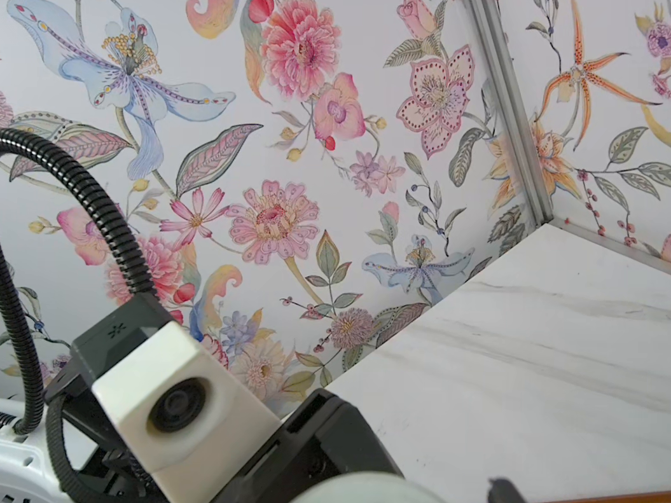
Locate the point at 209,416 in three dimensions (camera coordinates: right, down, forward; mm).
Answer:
(-40, 50, 140)

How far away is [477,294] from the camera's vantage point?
0.78 metres

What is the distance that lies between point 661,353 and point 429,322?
14.44 inches

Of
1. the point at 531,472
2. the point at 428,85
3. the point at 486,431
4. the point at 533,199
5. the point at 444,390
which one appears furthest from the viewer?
the point at 533,199

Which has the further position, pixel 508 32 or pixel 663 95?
pixel 508 32

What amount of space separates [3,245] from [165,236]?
0.21m

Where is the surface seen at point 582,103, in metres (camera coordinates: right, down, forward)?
(0.383, -0.212, 0.636)

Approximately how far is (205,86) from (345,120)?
22.2 centimetres

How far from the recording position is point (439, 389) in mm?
653

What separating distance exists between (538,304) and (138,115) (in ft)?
2.20

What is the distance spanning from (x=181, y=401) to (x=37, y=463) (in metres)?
0.25

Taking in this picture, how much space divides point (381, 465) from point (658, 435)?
462 mm

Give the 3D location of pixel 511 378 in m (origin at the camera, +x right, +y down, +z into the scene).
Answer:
(0.259, 0.173, 0.599)

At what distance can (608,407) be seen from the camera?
0.49 m

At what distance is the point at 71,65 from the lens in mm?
608

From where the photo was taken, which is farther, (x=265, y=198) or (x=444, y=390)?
(x=265, y=198)

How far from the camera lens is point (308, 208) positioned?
75.8 centimetres

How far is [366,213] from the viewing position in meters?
0.79

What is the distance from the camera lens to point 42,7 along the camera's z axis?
0.58 m

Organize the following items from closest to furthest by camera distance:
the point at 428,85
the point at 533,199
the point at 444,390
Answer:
1. the point at 444,390
2. the point at 428,85
3. the point at 533,199

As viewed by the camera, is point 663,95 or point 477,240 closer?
point 663,95

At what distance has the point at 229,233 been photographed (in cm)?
73.2

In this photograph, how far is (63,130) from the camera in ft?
2.06
